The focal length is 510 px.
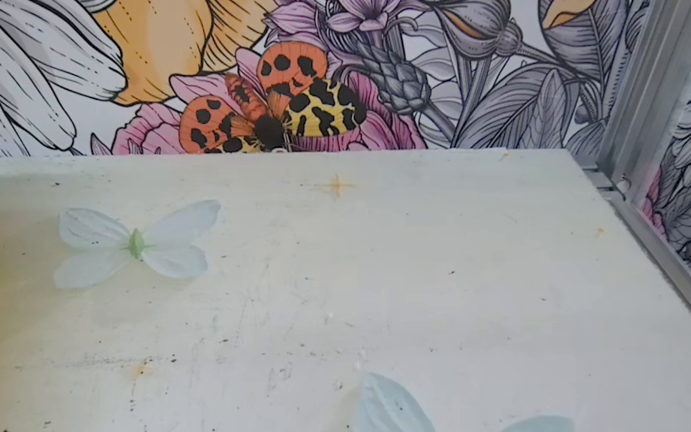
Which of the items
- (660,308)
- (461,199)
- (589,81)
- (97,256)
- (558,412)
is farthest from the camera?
(589,81)

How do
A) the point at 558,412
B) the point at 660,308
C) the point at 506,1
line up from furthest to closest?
the point at 506,1
the point at 660,308
the point at 558,412

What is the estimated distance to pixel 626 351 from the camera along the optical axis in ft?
0.833

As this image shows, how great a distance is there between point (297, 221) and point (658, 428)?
23.8cm

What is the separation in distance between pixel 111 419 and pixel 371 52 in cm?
31.0

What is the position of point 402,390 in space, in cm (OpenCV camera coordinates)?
(2.8, 8.1, 23.5)

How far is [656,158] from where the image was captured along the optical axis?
1.391 feet

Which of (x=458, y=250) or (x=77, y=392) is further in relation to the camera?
(x=458, y=250)

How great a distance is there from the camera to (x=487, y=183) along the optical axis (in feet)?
1.264

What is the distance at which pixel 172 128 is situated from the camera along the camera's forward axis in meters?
0.441

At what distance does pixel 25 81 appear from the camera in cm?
41.4

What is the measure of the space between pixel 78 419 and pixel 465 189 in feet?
0.920

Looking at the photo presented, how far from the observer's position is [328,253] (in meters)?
0.320

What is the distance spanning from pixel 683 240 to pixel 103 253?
1.391ft

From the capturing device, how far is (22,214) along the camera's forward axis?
0.355 meters

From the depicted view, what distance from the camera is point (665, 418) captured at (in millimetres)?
220

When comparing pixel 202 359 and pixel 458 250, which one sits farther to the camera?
pixel 458 250

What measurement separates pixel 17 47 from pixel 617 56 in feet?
1.492

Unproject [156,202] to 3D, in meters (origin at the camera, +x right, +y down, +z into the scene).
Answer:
(-0.130, -0.005, 0.366)

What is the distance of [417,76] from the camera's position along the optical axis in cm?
43.4

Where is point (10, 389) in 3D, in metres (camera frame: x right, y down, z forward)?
(-0.159, 0.078, 0.238)

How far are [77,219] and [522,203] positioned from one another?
0.305 m
